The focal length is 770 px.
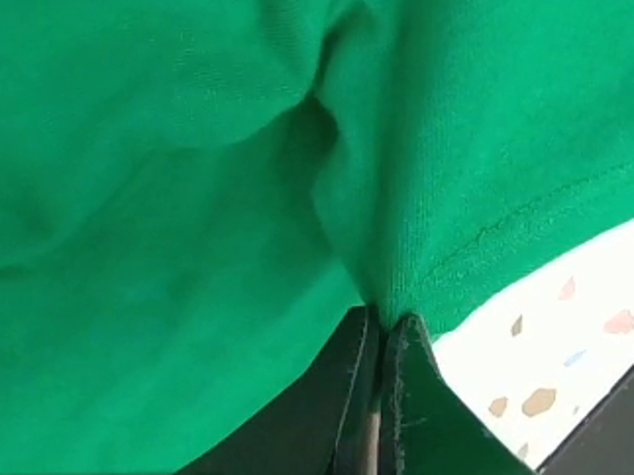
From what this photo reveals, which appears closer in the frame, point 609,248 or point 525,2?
point 525,2

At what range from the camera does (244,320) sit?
0.600ft

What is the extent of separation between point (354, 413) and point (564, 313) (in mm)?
171

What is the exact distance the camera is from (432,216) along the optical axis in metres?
0.150

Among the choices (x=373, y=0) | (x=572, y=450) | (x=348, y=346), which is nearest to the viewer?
(x=348, y=346)

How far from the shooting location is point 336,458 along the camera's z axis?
80 millimetres

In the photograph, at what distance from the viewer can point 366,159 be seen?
15.2cm

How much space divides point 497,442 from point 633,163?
0.114 m

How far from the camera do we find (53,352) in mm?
164

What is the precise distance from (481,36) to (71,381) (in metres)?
0.110

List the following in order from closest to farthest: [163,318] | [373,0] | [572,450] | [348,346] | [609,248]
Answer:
[348,346], [373,0], [163,318], [609,248], [572,450]

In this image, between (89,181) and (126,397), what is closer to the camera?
(89,181)

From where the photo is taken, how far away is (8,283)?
15.0cm

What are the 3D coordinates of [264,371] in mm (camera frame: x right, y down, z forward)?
(-12, 33, 195)

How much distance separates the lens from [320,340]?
0.199m

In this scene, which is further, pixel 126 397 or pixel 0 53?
pixel 126 397

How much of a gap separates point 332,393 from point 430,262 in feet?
0.214

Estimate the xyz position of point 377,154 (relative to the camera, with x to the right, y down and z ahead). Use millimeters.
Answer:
(12, -16, 151)

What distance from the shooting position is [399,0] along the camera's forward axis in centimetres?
14.3

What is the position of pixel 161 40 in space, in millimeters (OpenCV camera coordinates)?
(-26, -33, 132)

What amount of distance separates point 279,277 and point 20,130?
0.069m

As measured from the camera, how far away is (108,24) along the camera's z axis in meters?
0.128
